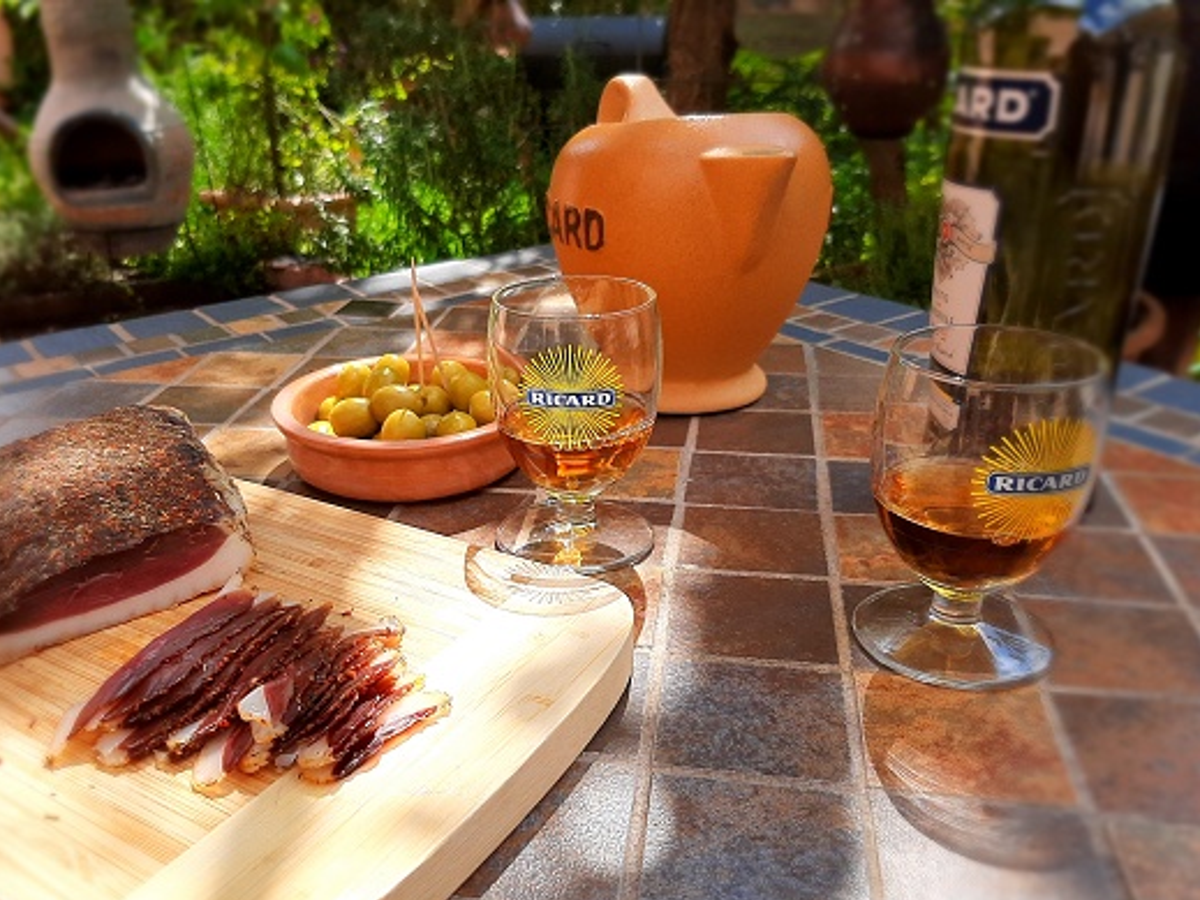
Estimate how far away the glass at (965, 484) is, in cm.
32.8
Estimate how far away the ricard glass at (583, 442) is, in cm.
39.7
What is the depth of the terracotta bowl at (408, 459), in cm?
48.9
